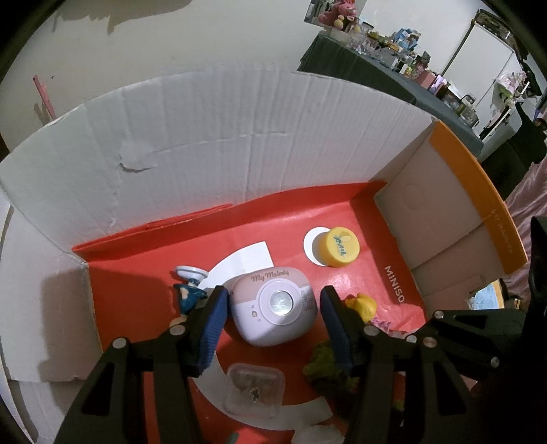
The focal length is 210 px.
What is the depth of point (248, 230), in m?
0.147
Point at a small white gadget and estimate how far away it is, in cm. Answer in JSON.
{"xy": [272, 302], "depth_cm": 10.2}
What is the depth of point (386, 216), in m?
0.179
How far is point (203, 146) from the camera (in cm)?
8.4
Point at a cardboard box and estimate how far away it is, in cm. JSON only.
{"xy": [160, 148], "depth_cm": 7.4}
